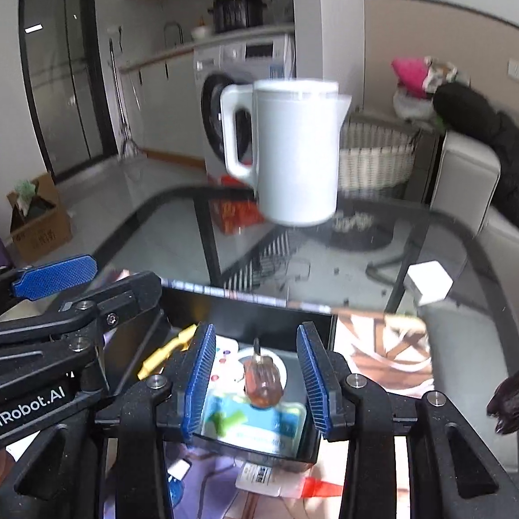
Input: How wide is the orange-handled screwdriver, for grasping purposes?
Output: 2.5 centimeters
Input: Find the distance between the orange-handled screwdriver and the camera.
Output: 17.8 centimeters
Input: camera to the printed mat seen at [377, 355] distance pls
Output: 24.9 centimeters
